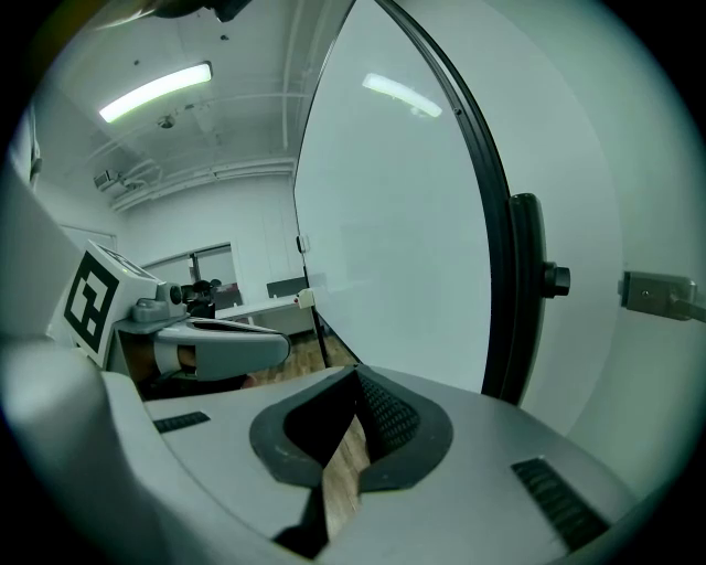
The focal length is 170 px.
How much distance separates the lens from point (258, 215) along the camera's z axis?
2.277 m

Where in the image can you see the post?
(517, 297)

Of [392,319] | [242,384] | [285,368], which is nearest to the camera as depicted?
[242,384]

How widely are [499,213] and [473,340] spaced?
12.0 cm

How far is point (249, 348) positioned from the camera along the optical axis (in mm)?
109

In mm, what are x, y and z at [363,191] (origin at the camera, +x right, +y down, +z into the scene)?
(16, -165, 283)

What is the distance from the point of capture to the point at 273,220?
92.99 inches

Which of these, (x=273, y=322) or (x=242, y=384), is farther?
(x=273, y=322)

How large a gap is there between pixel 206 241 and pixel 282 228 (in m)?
1.224

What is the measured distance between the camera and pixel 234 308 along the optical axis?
2.116m

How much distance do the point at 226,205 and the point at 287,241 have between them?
1.142 m

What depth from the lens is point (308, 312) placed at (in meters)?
2.622

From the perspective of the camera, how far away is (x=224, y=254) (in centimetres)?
218.1

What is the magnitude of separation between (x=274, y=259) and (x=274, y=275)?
0.781 feet

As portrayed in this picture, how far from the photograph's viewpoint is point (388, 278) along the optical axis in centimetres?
26.6

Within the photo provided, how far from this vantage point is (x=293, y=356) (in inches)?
81.98

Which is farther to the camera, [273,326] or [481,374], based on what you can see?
[273,326]

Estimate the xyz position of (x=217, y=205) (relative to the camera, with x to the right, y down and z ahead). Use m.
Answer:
(-2.126, -1.175, 2.027)
